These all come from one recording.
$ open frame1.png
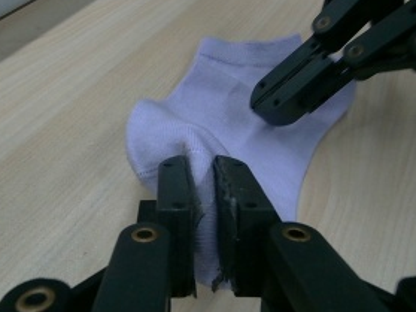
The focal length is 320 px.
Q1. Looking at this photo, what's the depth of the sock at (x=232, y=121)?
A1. 7.1 in

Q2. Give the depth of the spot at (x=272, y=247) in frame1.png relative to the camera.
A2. 2.7 in

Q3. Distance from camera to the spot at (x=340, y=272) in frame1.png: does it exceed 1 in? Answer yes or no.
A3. Yes

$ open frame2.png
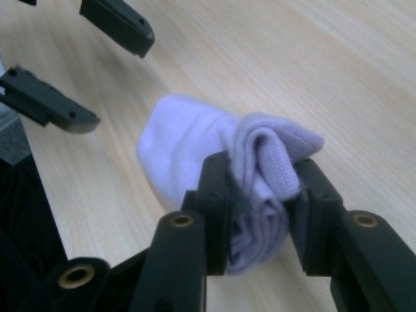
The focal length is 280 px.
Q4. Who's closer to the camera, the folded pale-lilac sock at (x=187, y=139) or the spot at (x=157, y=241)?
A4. The spot at (x=157, y=241)

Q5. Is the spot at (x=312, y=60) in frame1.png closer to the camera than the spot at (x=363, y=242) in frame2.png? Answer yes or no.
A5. No

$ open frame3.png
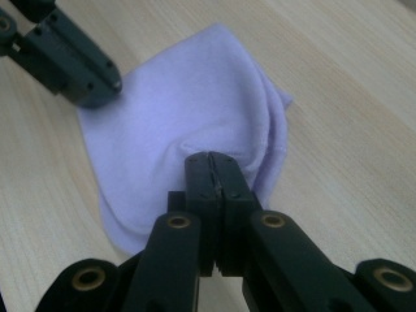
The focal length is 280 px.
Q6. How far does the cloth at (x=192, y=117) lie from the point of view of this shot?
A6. 4.3 in

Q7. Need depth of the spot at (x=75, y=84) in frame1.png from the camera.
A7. 7.1 in

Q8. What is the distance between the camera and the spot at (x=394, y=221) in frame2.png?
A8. 4.5 in

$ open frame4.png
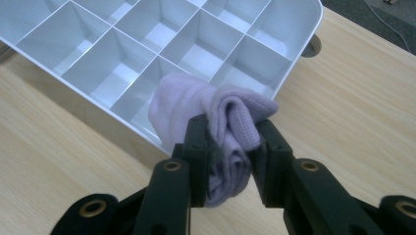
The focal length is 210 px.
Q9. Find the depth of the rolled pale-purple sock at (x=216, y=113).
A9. 3.5 in

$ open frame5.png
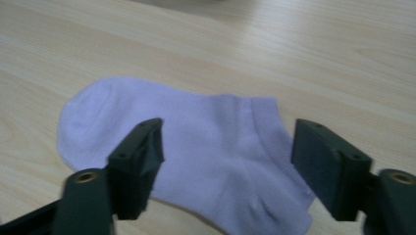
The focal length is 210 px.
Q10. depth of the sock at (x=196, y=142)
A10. 6.2 in

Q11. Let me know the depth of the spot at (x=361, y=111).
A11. 6.3 in

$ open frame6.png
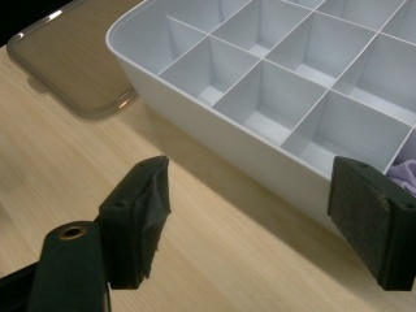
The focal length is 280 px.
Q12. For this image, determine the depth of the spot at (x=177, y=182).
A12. 9.8 in

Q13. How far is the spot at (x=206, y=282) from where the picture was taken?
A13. 8.0 in

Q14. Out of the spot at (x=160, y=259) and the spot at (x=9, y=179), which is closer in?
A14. The spot at (x=160, y=259)

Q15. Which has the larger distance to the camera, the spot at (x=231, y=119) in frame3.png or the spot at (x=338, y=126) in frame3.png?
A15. The spot at (x=338, y=126) in frame3.png

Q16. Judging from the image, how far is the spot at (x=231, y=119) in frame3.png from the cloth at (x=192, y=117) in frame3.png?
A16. 0.6 in

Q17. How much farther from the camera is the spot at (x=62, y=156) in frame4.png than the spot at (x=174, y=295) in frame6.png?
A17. 1.6 in

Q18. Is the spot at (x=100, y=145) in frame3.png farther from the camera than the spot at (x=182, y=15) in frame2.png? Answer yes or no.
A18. No

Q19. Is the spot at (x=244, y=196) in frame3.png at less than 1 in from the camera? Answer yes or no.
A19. No

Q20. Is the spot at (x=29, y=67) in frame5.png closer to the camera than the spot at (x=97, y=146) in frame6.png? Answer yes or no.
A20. Yes

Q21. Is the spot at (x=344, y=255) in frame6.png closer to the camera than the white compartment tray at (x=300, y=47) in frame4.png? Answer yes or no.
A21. Yes

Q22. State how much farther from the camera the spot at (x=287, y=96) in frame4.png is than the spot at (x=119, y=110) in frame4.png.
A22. 2.6 in

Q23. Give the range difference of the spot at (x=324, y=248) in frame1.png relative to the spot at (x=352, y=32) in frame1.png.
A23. -3.5 in

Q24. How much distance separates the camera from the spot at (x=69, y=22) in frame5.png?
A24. 9.4 in

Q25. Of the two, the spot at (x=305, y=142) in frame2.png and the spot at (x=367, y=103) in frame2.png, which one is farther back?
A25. The spot at (x=367, y=103) in frame2.png

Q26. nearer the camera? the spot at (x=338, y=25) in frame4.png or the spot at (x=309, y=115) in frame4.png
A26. The spot at (x=309, y=115) in frame4.png

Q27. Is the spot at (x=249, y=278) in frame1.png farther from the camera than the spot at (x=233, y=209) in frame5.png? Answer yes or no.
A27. No

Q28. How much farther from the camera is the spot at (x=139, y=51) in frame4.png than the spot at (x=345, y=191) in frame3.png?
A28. 4.6 in

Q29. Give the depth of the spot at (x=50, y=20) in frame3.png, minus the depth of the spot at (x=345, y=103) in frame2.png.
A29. -1.4 in

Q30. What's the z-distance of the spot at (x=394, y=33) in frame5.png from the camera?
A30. 7.7 in

